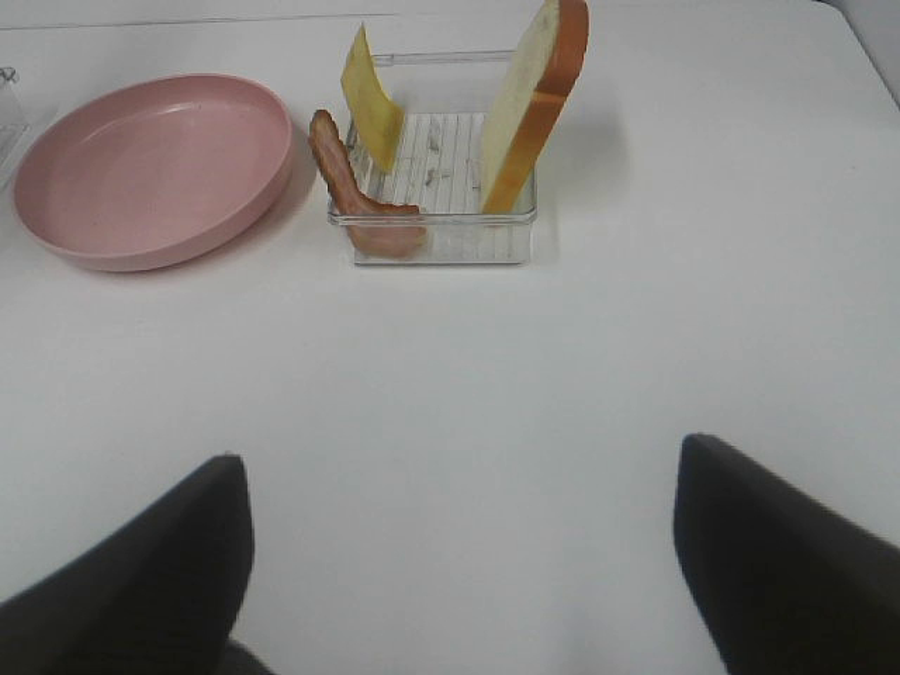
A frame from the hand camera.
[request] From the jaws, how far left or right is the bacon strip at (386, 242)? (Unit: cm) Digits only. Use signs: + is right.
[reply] -3.5
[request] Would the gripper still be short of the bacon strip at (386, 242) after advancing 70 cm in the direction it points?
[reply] nope
